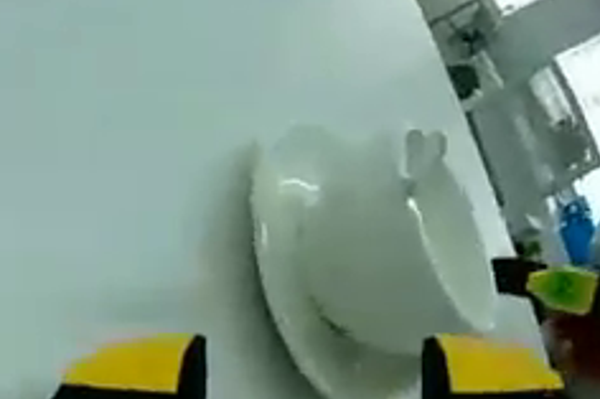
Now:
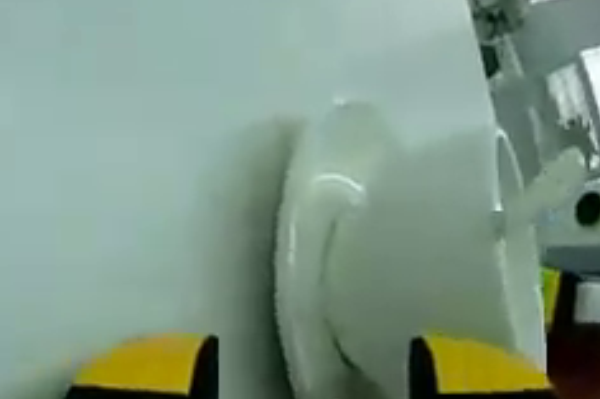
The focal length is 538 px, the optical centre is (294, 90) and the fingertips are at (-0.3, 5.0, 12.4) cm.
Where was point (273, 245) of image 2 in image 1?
[254, 248]
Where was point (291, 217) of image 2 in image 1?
[262, 222]
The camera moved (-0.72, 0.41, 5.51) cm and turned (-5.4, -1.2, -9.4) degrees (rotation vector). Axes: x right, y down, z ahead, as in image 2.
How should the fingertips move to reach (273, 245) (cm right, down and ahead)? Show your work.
Same point in image 1: (254, 248)
Lens distortion: too large to triangulate
Depth by eye ~ 16.8 cm
Right of the camera ~ -0.7 cm
Down from the camera ~ 5.0 cm
From the fingertips = (right, down, depth) - fingertips = (-0.7, 5.0, 16.8) - (-0.3, 5.0, 12.4) = (-0.4, 0.0, 4.4) cm
If I closed now, would that point be between the fingertips? no
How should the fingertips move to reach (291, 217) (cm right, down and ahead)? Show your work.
Same point in image 1: (262, 222)
Lens distortion: too large to triangulate
Depth by eye ~ 15.8 cm
Right of the camera = (x - centre x) * depth / focal length = (291 - 294) * 15.8 / 538 = -0.1 cm
Down from the camera = (y - centre y) * depth / focal length = (217 - 90) * 15.8 / 538 = 3.7 cm
From the fingertips = (right, down, depth) - fingertips = (-0.1, 3.7, 15.8) - (-0.3, 5.0, 12.4) = (0.2, -1.3, 3.4) cm
If I closed now, would that point be between the fingertips? no
